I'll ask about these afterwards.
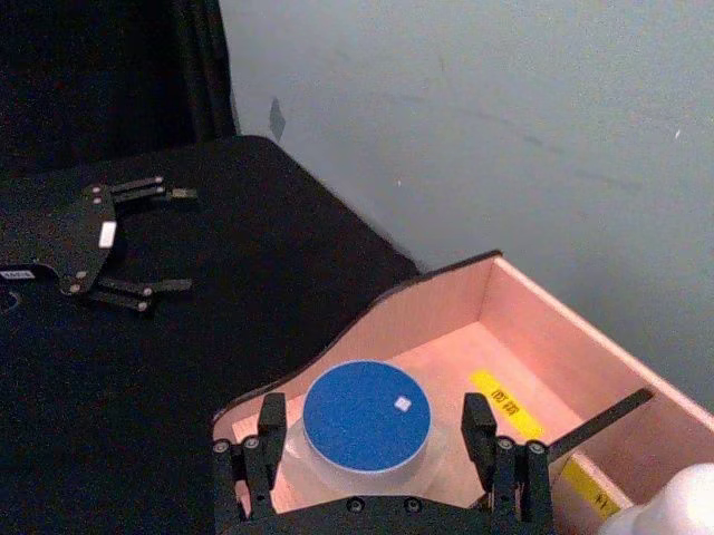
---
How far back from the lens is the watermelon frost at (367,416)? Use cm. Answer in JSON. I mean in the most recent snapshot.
{"value_cm": 17.7}
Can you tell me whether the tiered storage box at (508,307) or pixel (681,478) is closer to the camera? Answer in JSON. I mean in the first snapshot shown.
{"value": "pixel (681,478)"}
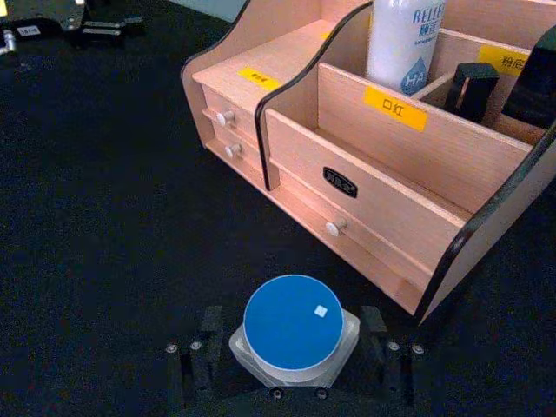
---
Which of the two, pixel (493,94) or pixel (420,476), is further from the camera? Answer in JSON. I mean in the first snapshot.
{"value": "pixel (493,94)"}
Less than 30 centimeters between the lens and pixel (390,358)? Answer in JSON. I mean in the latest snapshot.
{"value": true}
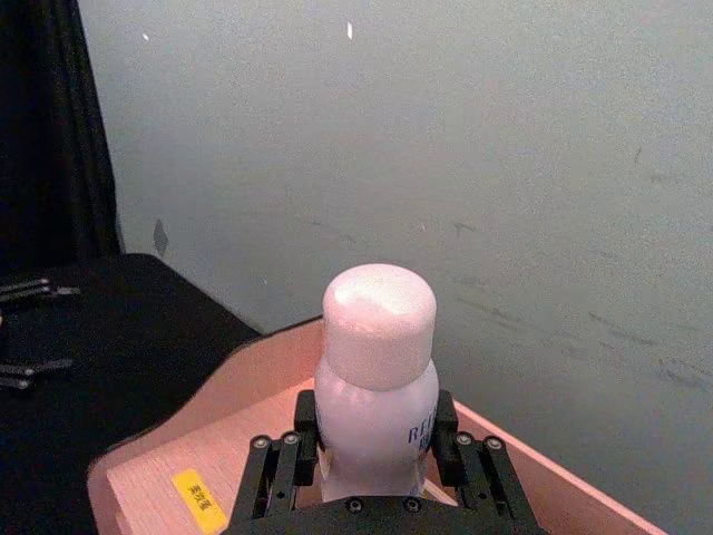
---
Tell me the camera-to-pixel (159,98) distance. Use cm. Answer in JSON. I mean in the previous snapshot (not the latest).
{"value_cm": 46.4}
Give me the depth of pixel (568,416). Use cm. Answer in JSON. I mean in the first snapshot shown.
{"value_cm": 24.1}
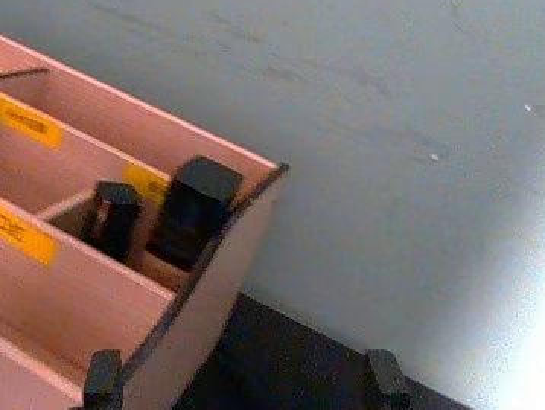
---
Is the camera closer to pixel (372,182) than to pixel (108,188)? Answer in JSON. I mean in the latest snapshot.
{"value": false}
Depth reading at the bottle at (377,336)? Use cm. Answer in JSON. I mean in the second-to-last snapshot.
{"value_cm": 11.7}
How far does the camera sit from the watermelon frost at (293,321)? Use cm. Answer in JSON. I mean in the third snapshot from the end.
{"value_cm": 17.8}
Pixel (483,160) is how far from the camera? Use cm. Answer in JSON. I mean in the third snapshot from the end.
{"value_cm": 20.2}
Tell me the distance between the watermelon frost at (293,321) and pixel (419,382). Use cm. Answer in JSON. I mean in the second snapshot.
{"value_cm": 7.2}
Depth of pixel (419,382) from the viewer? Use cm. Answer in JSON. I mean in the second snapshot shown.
{"value_cm": 12.0}
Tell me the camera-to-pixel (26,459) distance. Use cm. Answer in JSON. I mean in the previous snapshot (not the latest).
{"value_cm": 38.2}
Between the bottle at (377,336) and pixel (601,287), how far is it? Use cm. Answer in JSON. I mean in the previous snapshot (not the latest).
{"value_cm": 22.0}
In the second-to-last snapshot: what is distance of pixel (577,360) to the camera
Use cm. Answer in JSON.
{"value_cm": 30.0}
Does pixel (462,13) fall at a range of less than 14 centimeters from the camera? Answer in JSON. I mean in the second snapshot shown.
{"value": false}
